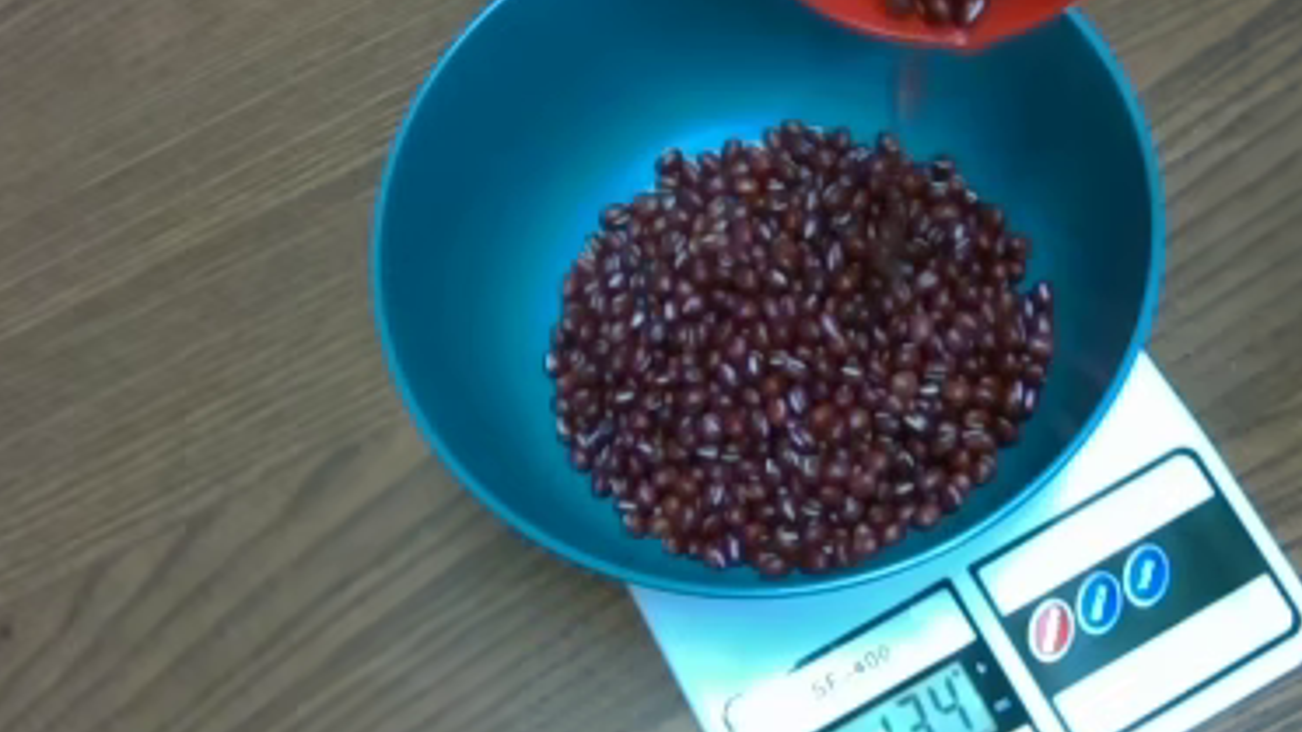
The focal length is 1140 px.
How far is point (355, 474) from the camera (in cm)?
34.4
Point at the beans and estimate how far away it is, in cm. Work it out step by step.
Location: (799, 341)
Edge pixels: (618, 514), (967, 185)
Size in pixels = √((967 − 618)² + (514 − 185)²) = 480 px
Real size ≈ 12.3 cm
Distance = focal length × real size ÷ size in pixels = 1140 × 12.3 ÷ 480 = 29.2 cm
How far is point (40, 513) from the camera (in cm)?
35.0
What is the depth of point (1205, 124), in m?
0.353
